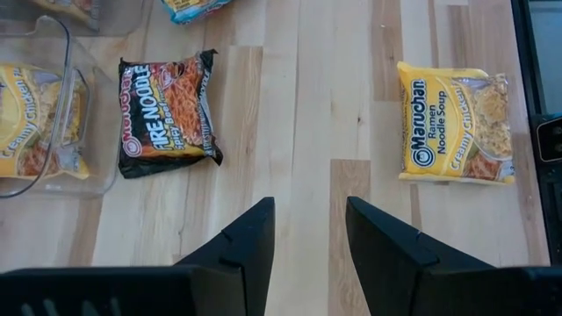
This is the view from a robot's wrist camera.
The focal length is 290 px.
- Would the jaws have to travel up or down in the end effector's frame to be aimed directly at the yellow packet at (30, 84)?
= up
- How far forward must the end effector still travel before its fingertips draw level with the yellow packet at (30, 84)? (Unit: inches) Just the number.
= 8.5
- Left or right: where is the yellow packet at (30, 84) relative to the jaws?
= left
